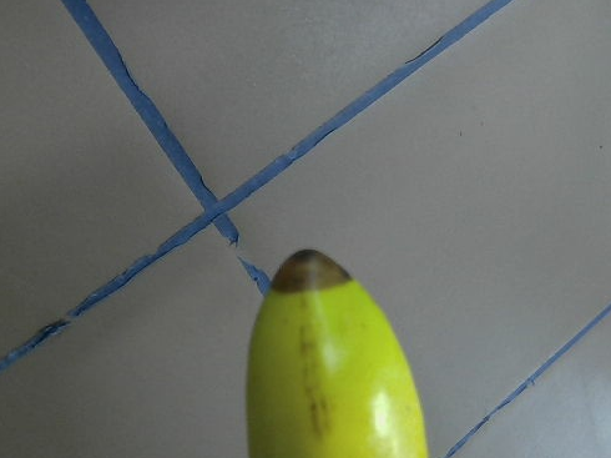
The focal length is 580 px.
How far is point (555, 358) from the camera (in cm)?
62.4
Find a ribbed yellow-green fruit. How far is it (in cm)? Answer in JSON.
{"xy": [333, 403], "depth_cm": 15.7}
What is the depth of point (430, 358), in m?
0.521
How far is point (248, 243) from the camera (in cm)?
38.4
